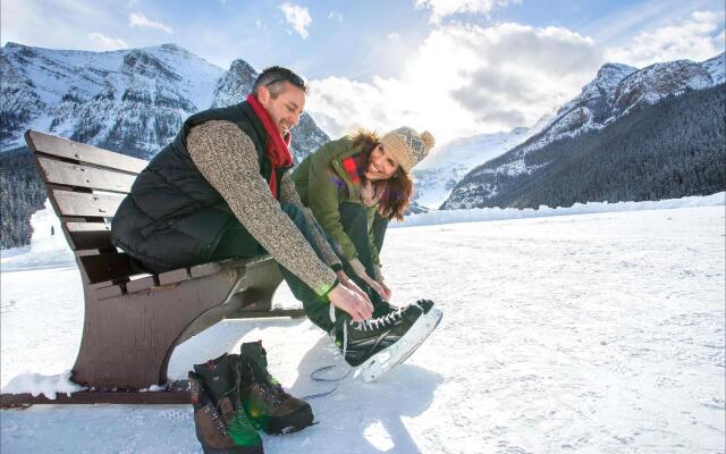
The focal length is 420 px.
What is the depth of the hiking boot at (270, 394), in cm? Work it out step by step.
Edge pixels: (242, 344), (306, 428)
Physical size: about 32.0 cm
Size in the image = sqrt((306 - 242)^2 + (428 - 344)^2) = 106 px
Depth = focal length * physical size / size in the image = 420 * 32.0 / 106 = 126.8 cm
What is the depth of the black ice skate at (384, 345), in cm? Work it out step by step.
Edge pixels: (338, 343), (441, 320)
Physical size: about 37.6 cm
Size in the image = sqrt((441 - 338)^2 + (343 - 320)^2) = 106 px
Depth = focal length * physical size / size in the image = 420 * 37.6 / 106 = 149.0 cm
